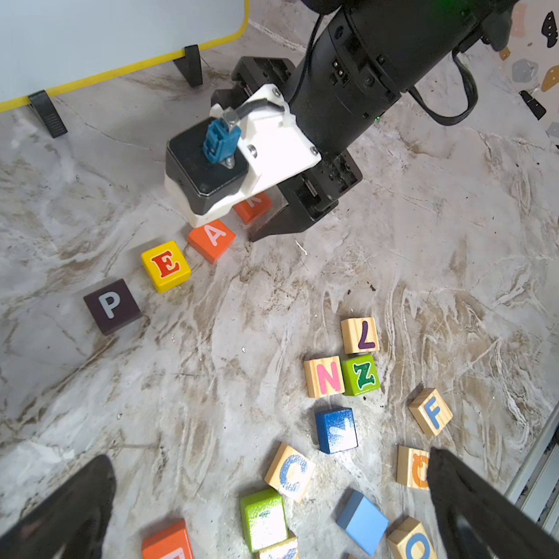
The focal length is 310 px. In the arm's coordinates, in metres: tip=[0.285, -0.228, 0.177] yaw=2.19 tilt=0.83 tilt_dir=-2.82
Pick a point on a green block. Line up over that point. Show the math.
Green block: pixel (262, 505)
Going straight down, the gripper lands at: (208, 427)
Gap right in the picture ≈ 0.040 m
Gap up in the picture ≈ -0.049 m
Picture right, in the arm's axes = (cos(yaw), sin(yaw)) = (cos(2.19), sin(2.19)) = (-0.580, 0.814)
Picture up, in the arm's axes = (-sin(yaw), cos(yaw)) = (-0.814, -0.580)
Move = gap right × picture right + gap up × picture up = 0.040 × (-0.580, 0.814) + (-0.049) × (-0.814, -0.580) = (0.017, 0.061) m
Goal = tip + move = (0.285, -0.228) + (0.017, 0.061) = (0.302, -0.167) m
Distance to move = √(0.017² + 0.061²) = 0.063 m
Lined up already (within 0.02 m)? 0.063 ≥ 0.02, so no
